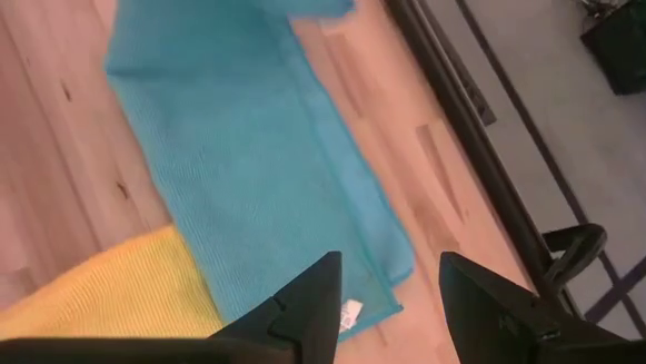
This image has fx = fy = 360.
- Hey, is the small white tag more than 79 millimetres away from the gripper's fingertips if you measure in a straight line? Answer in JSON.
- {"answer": true}
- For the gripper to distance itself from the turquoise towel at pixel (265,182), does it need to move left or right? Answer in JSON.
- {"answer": "right"}
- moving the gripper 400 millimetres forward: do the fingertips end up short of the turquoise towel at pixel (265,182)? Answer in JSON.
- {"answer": false}
